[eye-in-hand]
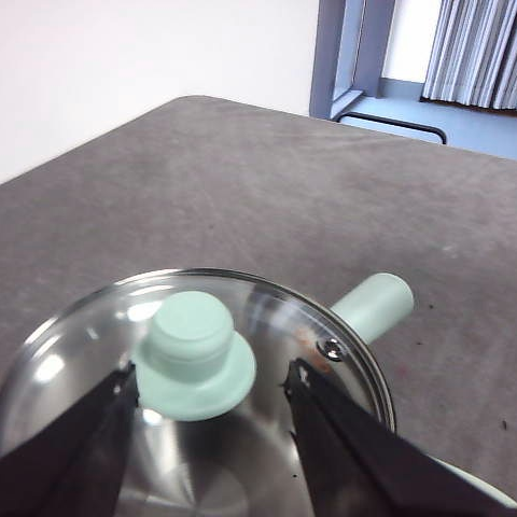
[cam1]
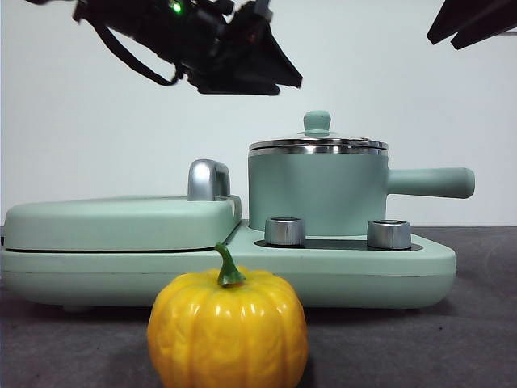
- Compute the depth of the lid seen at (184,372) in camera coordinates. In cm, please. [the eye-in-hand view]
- 17.5 cm
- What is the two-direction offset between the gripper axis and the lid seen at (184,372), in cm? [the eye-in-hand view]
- 1.0 cm left and 2.7 cm down
